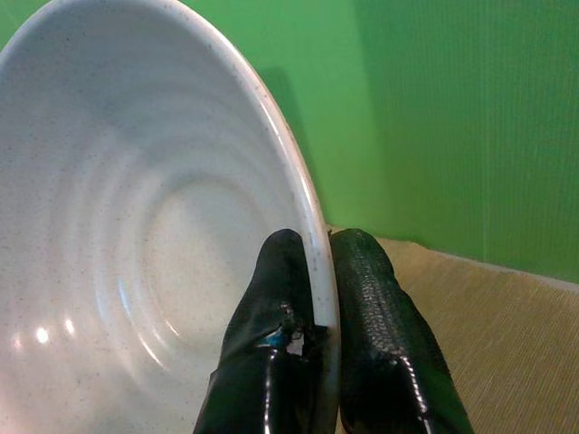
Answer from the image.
### Identify whichever of the point at (545, 393) and the point at (58, 178) lies farther from the camera.
the point at (545, 393)

### From this vantage point, how far off is the point at (102, 364)?
~148 millimeters

### Depth to the point at (220, 254), please.
~129 millimeters

### I need to know: is the point at (555, 293) over 130 millimeters from the camera? Yes or no?
yes

### For this image, determine the depth of the point at (83, 16).
~104 millimeters

